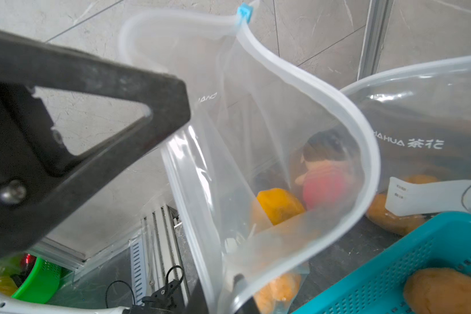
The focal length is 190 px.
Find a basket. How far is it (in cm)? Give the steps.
Location: (37, 288)
Edges: (27, 276), (53, 294)
Size in the image = √((53 − 27)² + (294 − 276)²) = 32 px
True size ≈ 8.5 cm
Distance from the camera = focal length × true size ÷ size in the image = 190 × 8.5 ÷ 32 = 50.5 cm
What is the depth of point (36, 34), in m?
0.298
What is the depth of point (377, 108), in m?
0.208
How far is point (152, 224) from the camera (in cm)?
56.8
